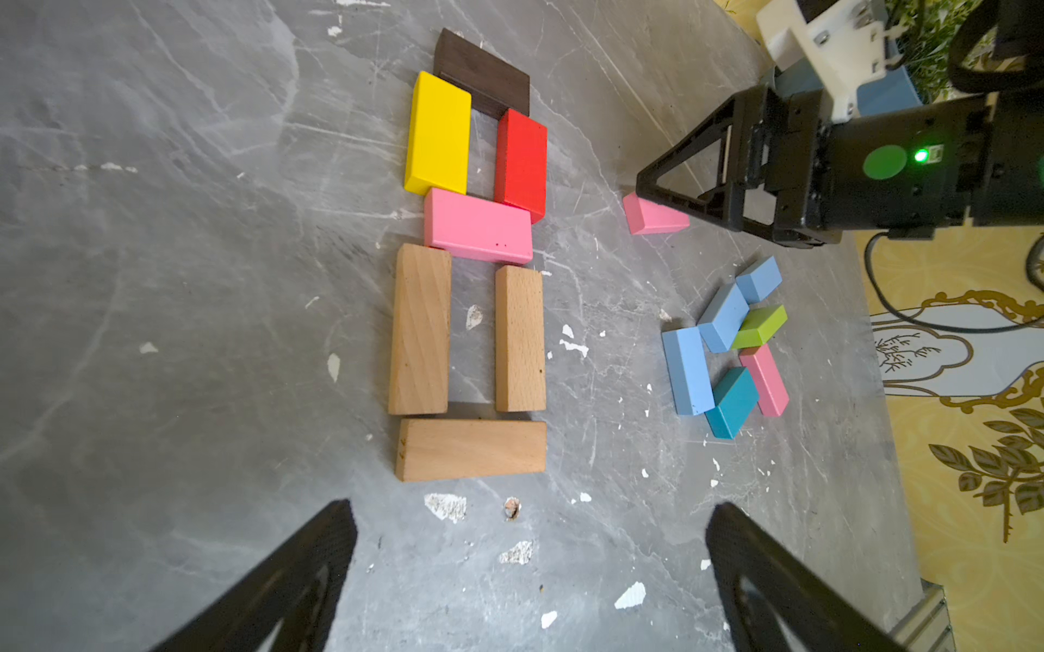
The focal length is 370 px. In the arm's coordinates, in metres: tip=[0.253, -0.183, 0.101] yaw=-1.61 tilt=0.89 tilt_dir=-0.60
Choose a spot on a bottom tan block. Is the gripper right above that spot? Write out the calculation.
Bottom tan block: pixel (472, 448)
Spot straight below the gripper: (426, 477)
Offset right in the image: about 0.021 m
Offset up in the image: about 0.011 m
Image right, in the arm's axes = (cos(yaw), sin(yaw)) = (cos(-1.61), sin(-1.61)) = (-0.039, -0.999)
Image up, in the arm's axes = (-sin(yaw), cos(yaw)) = (0.999, -0.039)
Move = offset right * image right + offset up * image up = 0.021 * (-0.039, -0.999) + 0.011 * (0.999, -0.039) = (0.010, -0.021) m
Target = tip + move = (0.253, -0.183) + (0.010, -0.021) = (0.263, -0.204) m
Length of the move = sqrt(0.010^2 + (-0.021)^2) = 0.023 m
Lined up (within 0.02 m)? 0.023 >= 0.02, so no
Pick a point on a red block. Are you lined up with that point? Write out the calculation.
Red block: pixel (522, 162)
Spot straight below the gripper: (426, 477)
Offset right in the image: about 0.046 m
Offset up in the image: about 0.163 m
Image right, in the arm's axes = (cos(yaw), sin(yaw)) = (cos(-1.61), sin(-1.61)) = (-0.039, -0.999)
Image up, in the arm's axes = (-sin(yaw), cos(yaw)) = (0.999, -0.039)
Move = offset right * image right + offset up * image up = 0.046 * (-0.039, -0.999) + 0.163 * (0.999, -0.039) = (0.161, -0.052) m
Target = tip + move = (0.253, -0.183) + (0.161, -0.052) = (0.414, -0.235) m
Length of the move = sqrt(0.161^2 + (-0.052)^2) = 0.169 m
Lined up (within 0.02 m)? 0.169 >= 0.02, so no
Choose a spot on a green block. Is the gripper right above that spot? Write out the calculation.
Green block: pixel (760, 326)
Spot straight below the gripper: (426, 477)
Offset right in the image: about 0.277 m
Offset up in the image: about 0.092 m
Image right, in the arm's axes = (cos(yaw), sin(yaw)) = (cos(-1.61), sin(-1.61)) = (-0.039, -0.999)
Image up, in the arm's axes = (-sin(yaw), cos(yaw)) = (0.999, -0.039)
Move = offset right * image right + offset up * image up = 0.277 * (-0.039, -0.999) + 0.092 * (0.999, -0.039) = (0.081, -0.280) m
Target = tip + move = (0.253, -0.183) + (0.081, -0.280) = (0.334, -0.463) m
Length of the move = sqrt(0.081^2 + (-0.280)^2) = 0.291 m
Lined up (within 0.02 m)? 0.291 >= 0.02, so no
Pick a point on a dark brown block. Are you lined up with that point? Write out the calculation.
Dark brown block: pixel (484, 74)
Spot straight below the gripper: (426, 477)
Offset right in the image: about 0.019 m
Offset up in the image: about 0.209 m
Image right, in the arm's axes = (cos(yaw), sin(yaw)) = (cos(-1.61), sin(-1.61)) = (-0.039, -0.999)
Image up, in the arm's axes = (-sin(yaw), cos(yaw)) = (0.999, -0.039)
Move = offset right * image right + offset up * image up = 0.019 * (-0.039, -0.999) + 0.209 * (0.999, -0.039) = (0.208, -0.027) m
Target = tip + move = (0.253, -0.183) + (0.208, -0.027) = (0.461, -0.210) m
Length of the move = sqrt(0.208^2 + (-0.027)^2) = 0.210 m
Lined up (within 0.02 m)? 0.210 >= 0.02, so no
